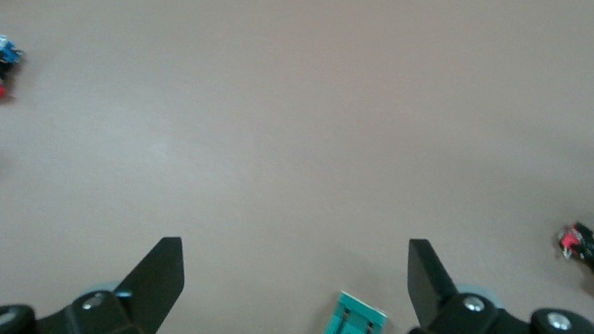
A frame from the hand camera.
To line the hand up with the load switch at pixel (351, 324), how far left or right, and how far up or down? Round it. Right by 4 cm; down by 12 cm
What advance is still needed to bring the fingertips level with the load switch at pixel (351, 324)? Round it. 13 cm
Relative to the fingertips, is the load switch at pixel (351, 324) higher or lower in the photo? Lower
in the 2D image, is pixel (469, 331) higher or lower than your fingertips Lower
